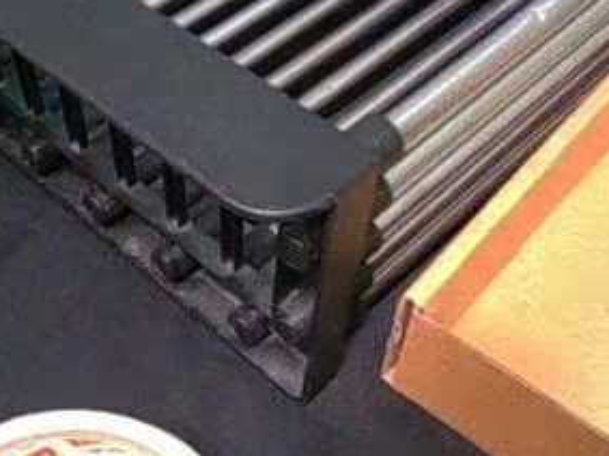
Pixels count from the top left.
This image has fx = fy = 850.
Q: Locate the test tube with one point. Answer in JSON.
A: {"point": null}
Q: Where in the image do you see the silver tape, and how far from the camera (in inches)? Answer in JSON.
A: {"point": null, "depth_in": null}
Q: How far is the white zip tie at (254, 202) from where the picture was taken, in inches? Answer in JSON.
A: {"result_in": null}
